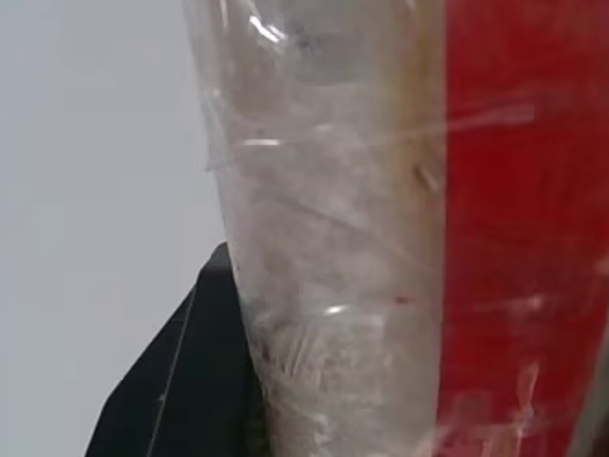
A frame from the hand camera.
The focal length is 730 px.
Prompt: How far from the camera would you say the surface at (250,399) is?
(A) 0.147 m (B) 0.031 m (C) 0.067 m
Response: C

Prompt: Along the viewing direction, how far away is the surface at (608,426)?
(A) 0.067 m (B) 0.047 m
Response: A

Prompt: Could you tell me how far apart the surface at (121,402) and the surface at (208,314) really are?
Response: 0.011 m

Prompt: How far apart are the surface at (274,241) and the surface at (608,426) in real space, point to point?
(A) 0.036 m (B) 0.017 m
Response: A

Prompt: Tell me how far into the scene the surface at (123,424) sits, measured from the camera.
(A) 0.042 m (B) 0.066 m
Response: B

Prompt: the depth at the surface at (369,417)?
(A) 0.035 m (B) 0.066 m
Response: B

